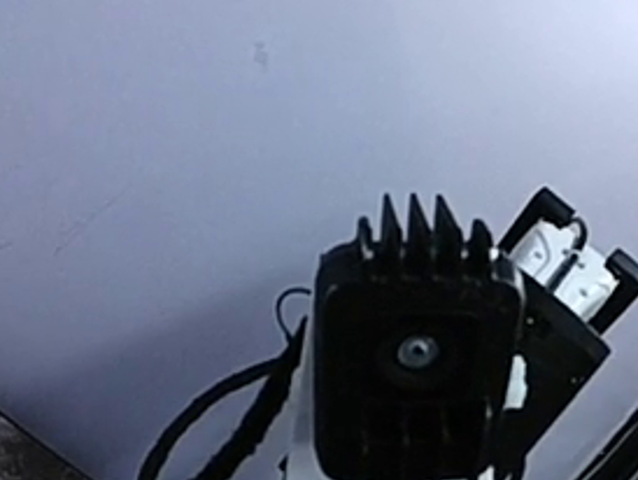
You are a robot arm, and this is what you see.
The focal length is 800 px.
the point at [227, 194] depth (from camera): 72.2 cm
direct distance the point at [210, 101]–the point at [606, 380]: 46.1 cm
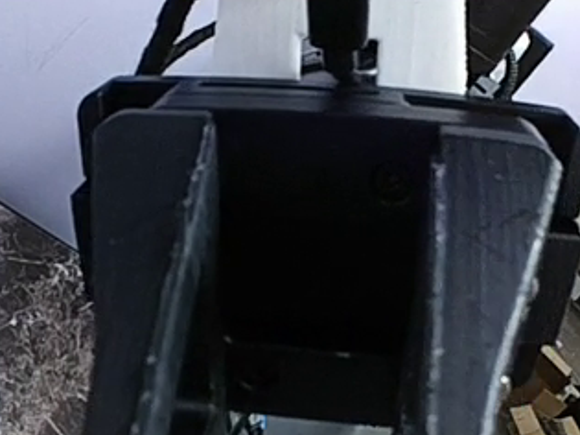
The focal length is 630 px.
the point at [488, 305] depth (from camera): 7.7 cm
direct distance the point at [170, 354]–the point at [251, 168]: 4.6 cm
